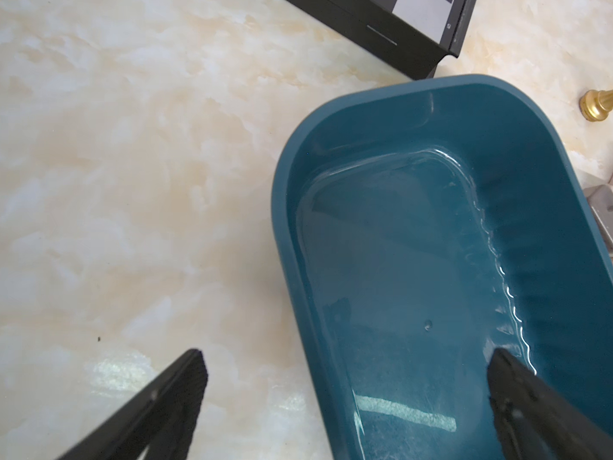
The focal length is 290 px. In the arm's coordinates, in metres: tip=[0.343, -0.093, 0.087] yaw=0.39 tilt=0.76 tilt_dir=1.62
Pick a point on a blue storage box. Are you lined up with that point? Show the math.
Blue storage box: pixel (444, 258)
Spot straight below the gripper: (309, 329)
Offset right in the picture ≈ 0.090 m
Offset up in the picture ≈ 0.039 m
Picture right, in the arm's axes = (cos(yaw), sin(yaw)) = (cos(0.39), sin(0.39)) = (0.925, 0.380)
Picture up, in the arm's axes = (-sin(yaw), cos(yaw)) = (-0.380, 0.925)
Move = offset right × picture right + offset up × picture up = 0.090 × (0.925, 0.380) + 0.039 × (-0.380, 0.925) = (0.068, 0.070) m
New position = tip + move = (0.343, -0.093) + (0.068, 0.070) = (0.411, -0.023) m
Length of the move = √(0.068² + 0.070²) = 0.098 m
Lined up (within 0.02 m)? 0.098 ≥ 0.02, so no
